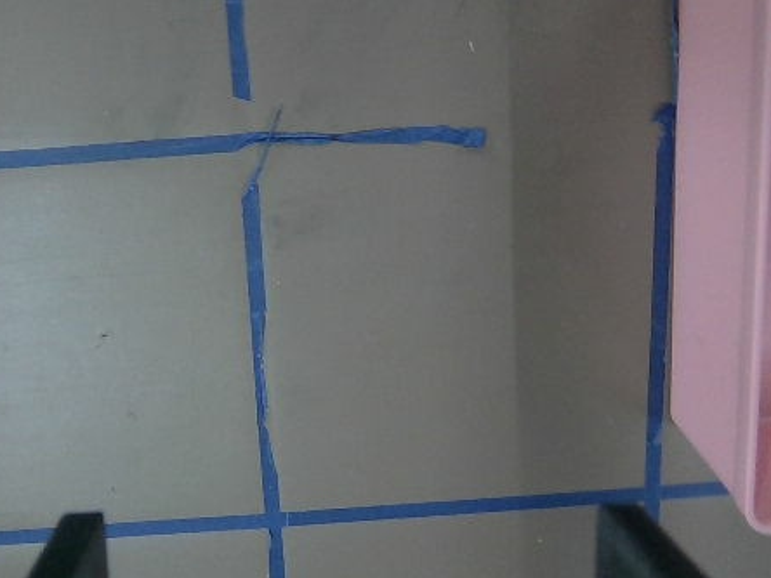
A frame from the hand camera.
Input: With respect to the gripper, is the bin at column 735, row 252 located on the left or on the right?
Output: Right, no doubt.
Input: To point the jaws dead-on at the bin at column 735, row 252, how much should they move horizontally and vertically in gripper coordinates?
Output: Move the gripper 7.9 inches right and 1.0 inches up.
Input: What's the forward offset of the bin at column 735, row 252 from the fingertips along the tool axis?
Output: Around 9.2 inches to go.
